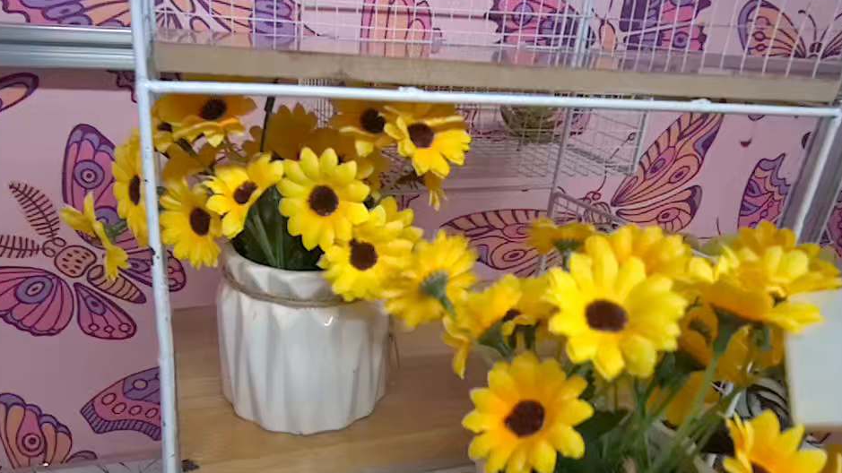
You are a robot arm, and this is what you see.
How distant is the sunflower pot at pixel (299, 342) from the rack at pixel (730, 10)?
67.8 centimeters
